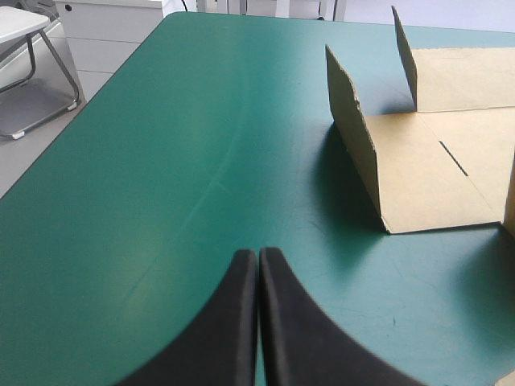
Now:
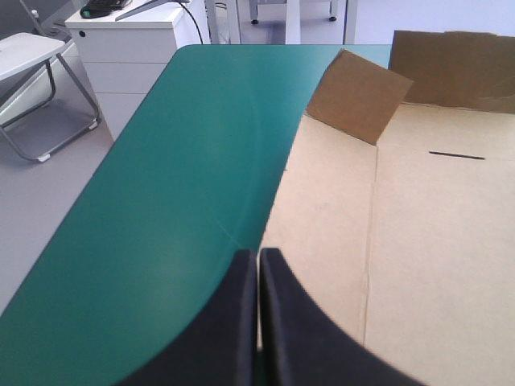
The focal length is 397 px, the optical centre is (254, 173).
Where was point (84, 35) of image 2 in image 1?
[70, 9]
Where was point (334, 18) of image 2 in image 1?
[322, 18]
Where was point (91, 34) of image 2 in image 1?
[77, 9]
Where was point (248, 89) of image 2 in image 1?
[237, 53]
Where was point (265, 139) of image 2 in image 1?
[253, 97]
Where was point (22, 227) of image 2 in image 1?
out of view
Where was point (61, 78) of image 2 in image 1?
[42, 58]
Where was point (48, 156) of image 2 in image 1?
[23, 133]
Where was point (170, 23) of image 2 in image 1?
[160, 3]
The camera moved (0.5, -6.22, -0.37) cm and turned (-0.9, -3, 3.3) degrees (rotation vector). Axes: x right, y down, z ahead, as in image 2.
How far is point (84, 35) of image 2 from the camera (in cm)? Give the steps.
Same point in image 1: (70, 9)
Lens distortion: small
With the camera's turn undone = (70, 9) rotated by (0.9, 3, -3.3) degrees = (85, 16)
Parallax in y = 16 - 35 = -19 px
Pixels from centre = 16 - 173 = -157 px
Depth = (focal length × move down - pixels from centre × move ahead) / parallax = (397 × (-6.22) - (-157) × (-0.37)) / (-19) = (-2469.34 - 58.09) / (-19) = -2527.43 / (-19) = 133.0 cm
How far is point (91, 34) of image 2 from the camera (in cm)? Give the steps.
Same point in image 1: (77, 9)
Lens distortion: small
With the camera's turn undone = (77, 9) rotated by (0.9, 3, -3.3) degrees = (91, 15)
Parallax in y = 15 - 34 = -19 px
Pixels from centre = 15 - 173 = -158 px
Depth = (focal length × move down - pixels from centre × move ahead) / parallax = (397 × (-6.22) - (-158) × (-0.37)) / (-19) = (-2469.34 - 58.46) / (-19) = -2527.8 / (-19) = 133.0 cm
